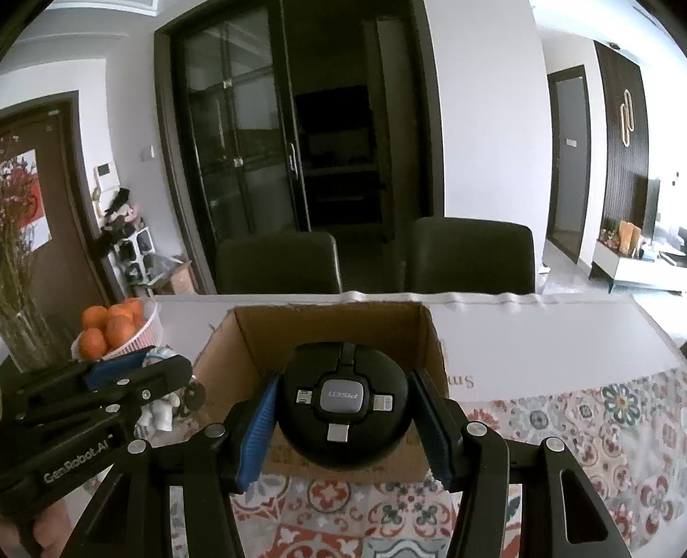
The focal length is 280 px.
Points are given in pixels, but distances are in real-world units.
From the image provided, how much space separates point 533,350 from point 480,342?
0.102 meters

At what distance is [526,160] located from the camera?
108.0 centimetres

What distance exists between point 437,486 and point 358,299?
1.360 ft

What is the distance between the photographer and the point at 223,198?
157.0cm

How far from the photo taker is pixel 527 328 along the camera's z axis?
448 millimetres

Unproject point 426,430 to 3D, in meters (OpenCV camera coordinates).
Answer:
(0.029, 0.051, 0.083)

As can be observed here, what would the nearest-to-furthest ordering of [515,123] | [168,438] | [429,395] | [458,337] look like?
[429,395], [168,438], [458,337], [515,123]

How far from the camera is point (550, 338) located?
16.18 inches

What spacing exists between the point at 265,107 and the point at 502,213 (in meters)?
1.353

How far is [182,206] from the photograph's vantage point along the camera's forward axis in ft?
4.974

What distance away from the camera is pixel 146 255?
1.567 meters

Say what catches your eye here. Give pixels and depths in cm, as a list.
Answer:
- patterned tile cloth (567,435): 23.9 cm
- round black charger puck (343,410): 9.1 cm
- box (331,326): 32.1 cm
- white sheet (544,340): 40.9 cm

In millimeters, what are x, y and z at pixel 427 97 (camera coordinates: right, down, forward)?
(376, -836, 1050)

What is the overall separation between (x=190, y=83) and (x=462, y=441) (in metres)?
1.967

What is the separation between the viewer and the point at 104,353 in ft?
1.277

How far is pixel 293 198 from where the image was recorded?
1490 mm

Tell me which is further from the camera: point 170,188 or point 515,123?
point 170,188

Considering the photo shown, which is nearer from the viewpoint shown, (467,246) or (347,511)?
(347,511)
